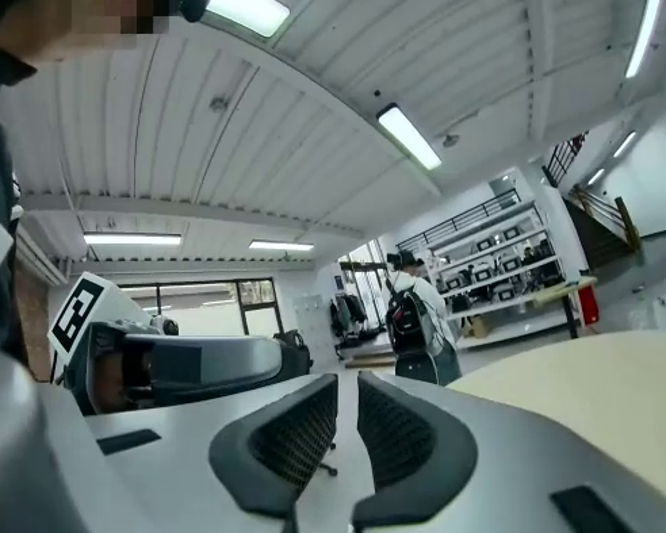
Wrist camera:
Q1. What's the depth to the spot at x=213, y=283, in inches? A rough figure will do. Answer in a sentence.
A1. The z-distance from the camera to the spot at x=213, y=283 is 165 in.

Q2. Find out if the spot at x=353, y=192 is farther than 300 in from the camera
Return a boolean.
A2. False

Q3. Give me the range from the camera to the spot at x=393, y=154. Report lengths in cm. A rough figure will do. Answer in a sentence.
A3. From the viewpoint of this photo, the spot at x=393, y=154 is 216 cm away.

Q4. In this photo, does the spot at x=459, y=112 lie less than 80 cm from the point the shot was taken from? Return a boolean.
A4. False

